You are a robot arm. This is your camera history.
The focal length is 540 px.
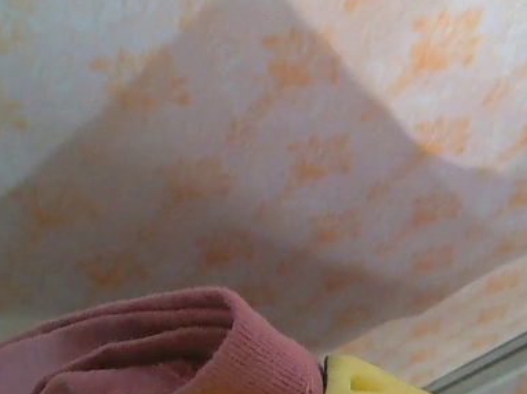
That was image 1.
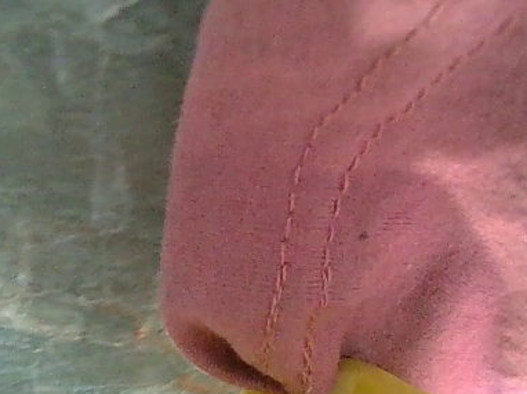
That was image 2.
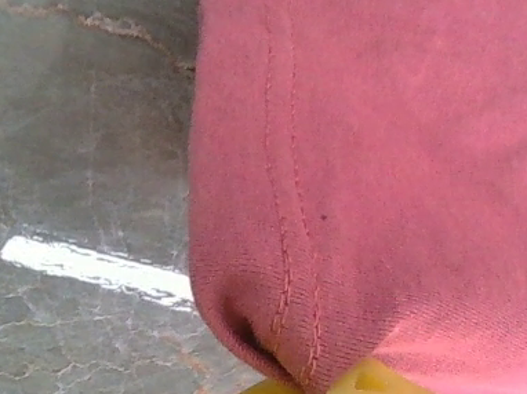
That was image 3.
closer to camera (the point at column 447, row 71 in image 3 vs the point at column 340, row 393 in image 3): the point at column 340, row 393 in image 3
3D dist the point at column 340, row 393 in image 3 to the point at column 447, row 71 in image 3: 105 millimeters
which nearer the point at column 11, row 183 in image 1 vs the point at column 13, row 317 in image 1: the point at column 11, row 183 in image 1
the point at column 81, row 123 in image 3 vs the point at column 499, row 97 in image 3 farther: the point at column 499, row 97 in image 3
